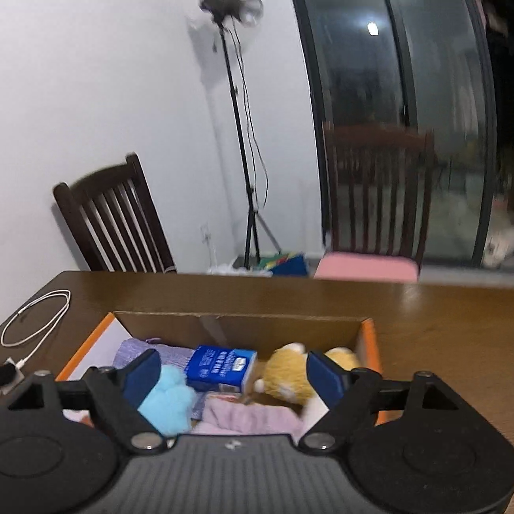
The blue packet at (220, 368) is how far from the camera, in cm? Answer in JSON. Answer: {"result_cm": 32.1}
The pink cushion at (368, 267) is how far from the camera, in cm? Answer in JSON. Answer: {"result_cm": 94.4}
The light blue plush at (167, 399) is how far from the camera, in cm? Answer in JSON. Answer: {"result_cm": 28.4}
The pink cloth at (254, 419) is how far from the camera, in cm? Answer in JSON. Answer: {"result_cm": 24.1}
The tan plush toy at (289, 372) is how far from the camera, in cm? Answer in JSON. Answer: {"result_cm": 27.8}
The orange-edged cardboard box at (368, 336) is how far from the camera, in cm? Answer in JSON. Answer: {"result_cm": 27.1}
